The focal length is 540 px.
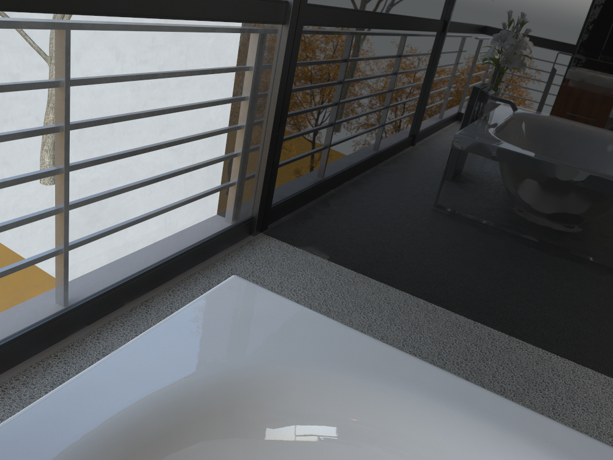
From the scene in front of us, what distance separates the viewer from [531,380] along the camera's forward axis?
2.02 m

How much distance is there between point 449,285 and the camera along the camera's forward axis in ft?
7.65

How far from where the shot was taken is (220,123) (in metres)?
3.82

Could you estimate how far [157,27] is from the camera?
464 centimetres

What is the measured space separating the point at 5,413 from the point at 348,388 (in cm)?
98

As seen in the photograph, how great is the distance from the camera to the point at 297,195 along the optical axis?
100 inches

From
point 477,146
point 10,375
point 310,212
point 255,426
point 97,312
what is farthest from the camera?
point 310,212

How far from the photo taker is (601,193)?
6.41ft

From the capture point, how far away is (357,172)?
7.78ft

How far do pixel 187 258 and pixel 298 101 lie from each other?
840mm

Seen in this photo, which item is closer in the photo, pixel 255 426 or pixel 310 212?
pixel 255 426

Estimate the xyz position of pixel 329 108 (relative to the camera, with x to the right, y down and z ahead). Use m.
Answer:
(0.10, -0.53, 2.35)

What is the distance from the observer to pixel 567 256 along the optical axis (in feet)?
6.80

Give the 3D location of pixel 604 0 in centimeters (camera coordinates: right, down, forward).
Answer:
(98, -76, 178)

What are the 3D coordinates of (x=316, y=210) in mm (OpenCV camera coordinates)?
(48, -91, 2525)

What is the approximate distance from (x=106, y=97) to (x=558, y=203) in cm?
240

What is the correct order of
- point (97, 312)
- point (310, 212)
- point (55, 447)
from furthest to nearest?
1. point (310, 212)
2. point (97, 312)
3. point (55, 447)

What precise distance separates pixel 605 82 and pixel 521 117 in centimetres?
29

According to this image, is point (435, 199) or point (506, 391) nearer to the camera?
point (506, 391)

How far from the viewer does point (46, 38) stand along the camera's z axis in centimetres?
268

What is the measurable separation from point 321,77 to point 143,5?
940mm

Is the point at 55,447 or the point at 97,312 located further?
the point at 97,312

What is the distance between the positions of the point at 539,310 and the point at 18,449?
1.95 m
